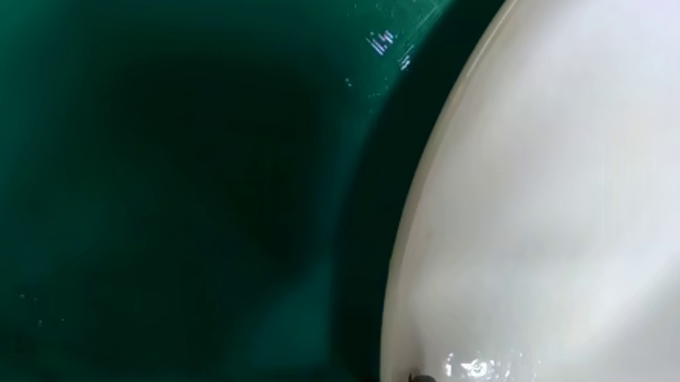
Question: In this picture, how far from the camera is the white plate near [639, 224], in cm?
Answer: 9.2 cm

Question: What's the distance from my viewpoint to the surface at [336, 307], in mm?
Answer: 91 mm

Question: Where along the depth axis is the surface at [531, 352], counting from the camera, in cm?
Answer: 9.6 cm

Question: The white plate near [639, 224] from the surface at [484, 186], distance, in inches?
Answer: 1.4 in

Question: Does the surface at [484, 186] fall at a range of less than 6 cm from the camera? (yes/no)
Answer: No

